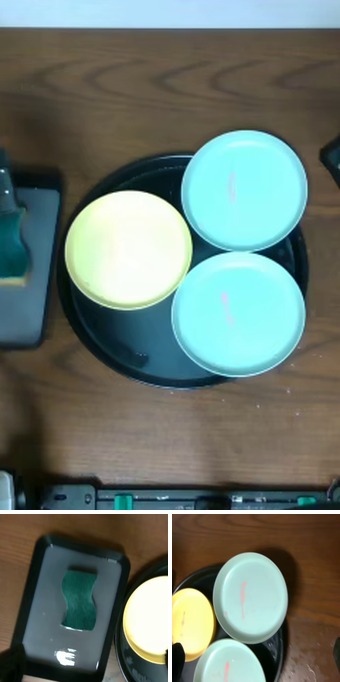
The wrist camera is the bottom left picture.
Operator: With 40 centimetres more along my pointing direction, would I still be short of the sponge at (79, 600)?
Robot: No.
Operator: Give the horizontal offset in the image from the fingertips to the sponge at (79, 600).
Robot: 3.0 centimetres to the left.
